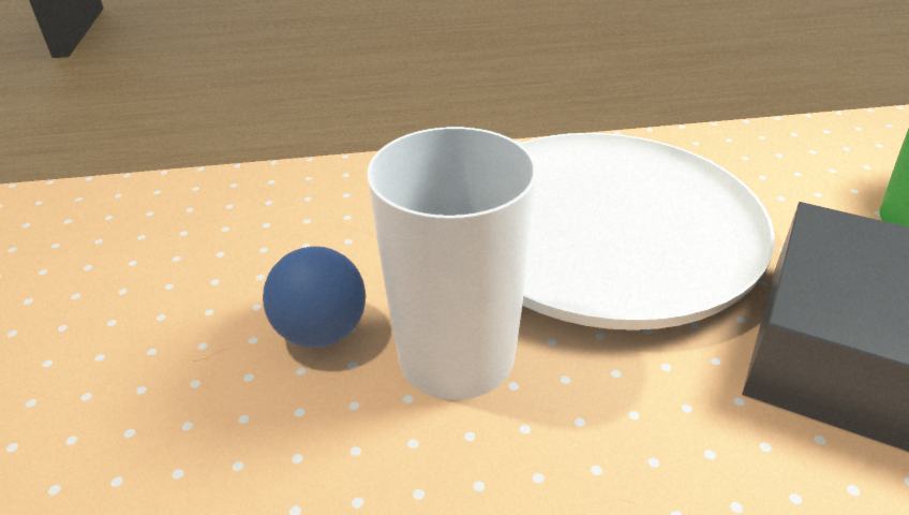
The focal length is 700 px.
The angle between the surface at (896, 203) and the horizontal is 86°.
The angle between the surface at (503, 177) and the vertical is 2°.
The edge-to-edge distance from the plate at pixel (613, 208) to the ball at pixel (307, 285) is 67 millimetres.
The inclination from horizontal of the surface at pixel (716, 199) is 29°.
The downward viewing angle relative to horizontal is 39°.
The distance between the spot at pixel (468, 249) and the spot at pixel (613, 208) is 221 millimetres.
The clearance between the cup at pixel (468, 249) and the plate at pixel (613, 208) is 7 millimetres.
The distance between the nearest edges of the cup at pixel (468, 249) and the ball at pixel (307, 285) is 18 millimetres.
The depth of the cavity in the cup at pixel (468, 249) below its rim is 117 millimetres.
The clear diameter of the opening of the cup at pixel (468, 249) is 74 millimetres.
